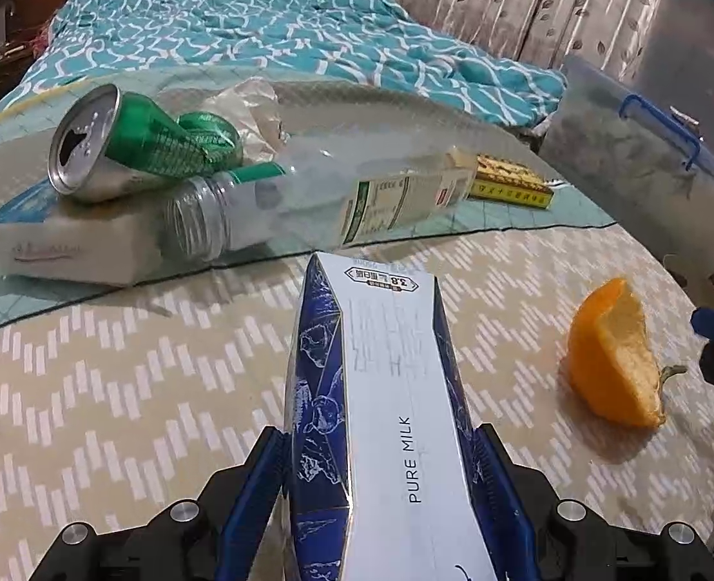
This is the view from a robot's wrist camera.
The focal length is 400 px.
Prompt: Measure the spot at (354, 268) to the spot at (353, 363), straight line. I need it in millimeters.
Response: roughly 35 millimeters

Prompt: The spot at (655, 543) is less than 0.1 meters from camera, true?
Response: yes

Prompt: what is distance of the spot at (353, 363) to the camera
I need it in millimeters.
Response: roughly 96 millimeters

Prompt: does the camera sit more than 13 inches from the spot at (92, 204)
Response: no

